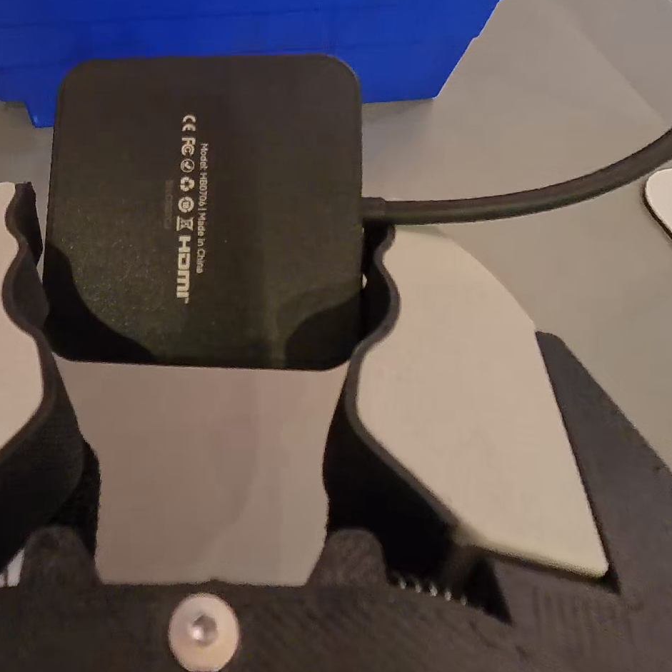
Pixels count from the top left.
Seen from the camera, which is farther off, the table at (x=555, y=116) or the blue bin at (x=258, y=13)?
the table
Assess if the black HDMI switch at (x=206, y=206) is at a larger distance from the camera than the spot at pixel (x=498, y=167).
no
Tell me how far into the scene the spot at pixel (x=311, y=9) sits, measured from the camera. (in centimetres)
28.3 centimetres
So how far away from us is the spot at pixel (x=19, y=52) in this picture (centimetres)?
24.7 centimetres
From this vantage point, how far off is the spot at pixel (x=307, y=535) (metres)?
0.246 metres
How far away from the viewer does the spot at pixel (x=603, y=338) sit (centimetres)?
32.8 centimetres
